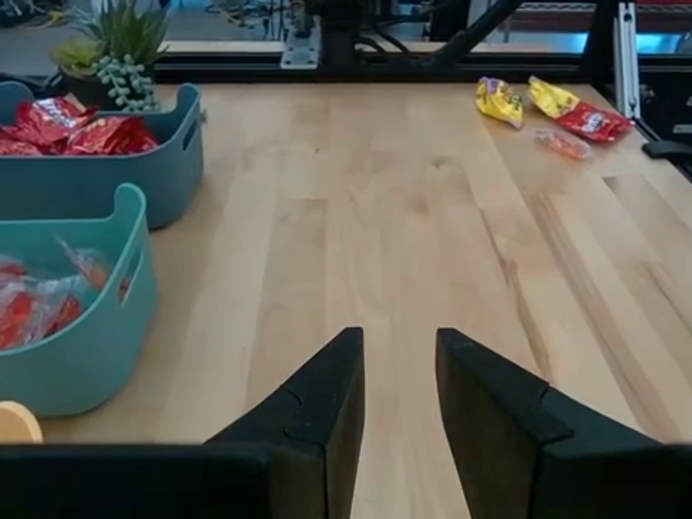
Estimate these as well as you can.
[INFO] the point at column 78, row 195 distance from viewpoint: 36.5 cm
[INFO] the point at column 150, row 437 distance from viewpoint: 26.7 cm
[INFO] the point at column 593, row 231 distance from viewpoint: 40.2 cm
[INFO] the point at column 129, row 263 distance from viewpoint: 27.6 cm
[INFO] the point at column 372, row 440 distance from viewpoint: 26.3 cm
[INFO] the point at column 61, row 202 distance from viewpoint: 36.9 cm
